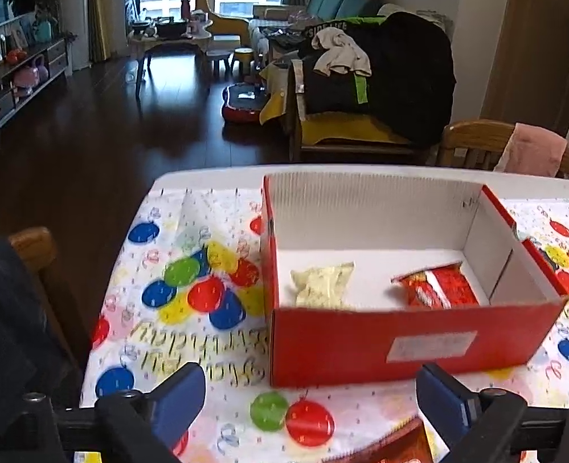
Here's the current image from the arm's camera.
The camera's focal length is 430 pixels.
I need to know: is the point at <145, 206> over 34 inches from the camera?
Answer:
No.
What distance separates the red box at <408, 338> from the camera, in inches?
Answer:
13.1
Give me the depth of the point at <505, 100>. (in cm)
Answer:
226.1
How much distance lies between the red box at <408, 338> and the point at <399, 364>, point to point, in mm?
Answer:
39
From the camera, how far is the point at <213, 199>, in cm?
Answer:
62.3
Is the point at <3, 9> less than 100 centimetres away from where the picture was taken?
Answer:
No.
